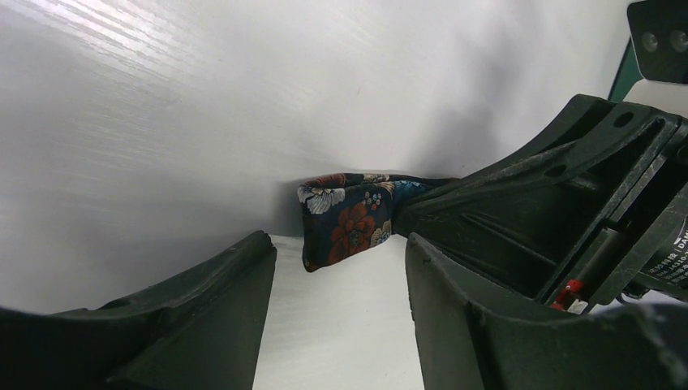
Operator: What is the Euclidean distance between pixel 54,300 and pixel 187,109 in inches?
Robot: 2.8
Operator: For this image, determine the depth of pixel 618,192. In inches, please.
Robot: 5.7
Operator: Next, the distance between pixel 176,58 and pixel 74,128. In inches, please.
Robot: 1.4
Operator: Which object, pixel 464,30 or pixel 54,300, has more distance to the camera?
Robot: pixel 464,30
